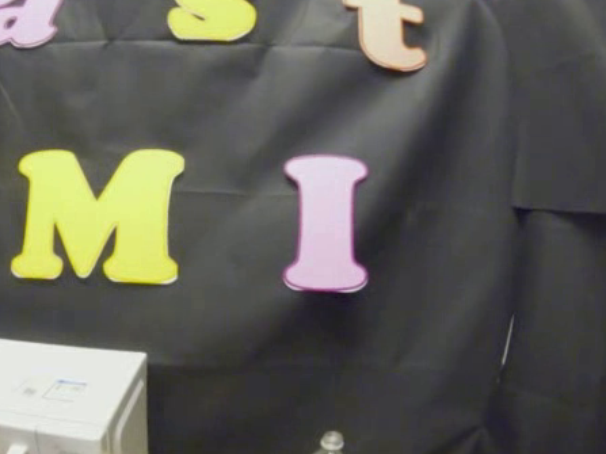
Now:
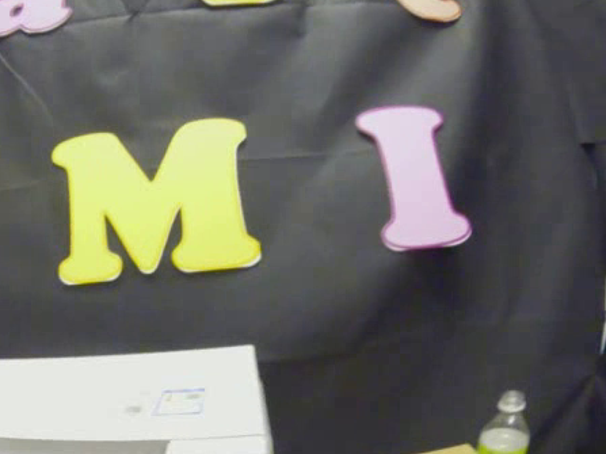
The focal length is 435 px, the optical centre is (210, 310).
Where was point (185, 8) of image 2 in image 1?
[156, 39]
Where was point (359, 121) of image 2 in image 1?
[288, 166]
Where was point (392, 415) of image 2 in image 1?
[270, 427]
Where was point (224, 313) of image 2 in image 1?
[138, 320]
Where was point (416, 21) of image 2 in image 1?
[375, 69]
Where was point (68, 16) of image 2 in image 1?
[52, 35]
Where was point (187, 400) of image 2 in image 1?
[70, 390]
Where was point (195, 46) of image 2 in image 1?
[157, 78]
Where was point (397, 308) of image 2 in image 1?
[287, 336]
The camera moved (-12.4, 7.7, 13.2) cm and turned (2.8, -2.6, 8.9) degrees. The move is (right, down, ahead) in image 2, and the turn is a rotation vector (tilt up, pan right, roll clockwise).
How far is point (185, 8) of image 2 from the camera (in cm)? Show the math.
In image 1: (156, 39)
Lens distortion: too large to triangulate
Depth by eye ≈ 65.5 cm
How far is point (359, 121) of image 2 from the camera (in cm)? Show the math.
In image 1: (288, 166)
Lens distortion: too large to triangulate
Depth by eye ≈ 66.8 cm
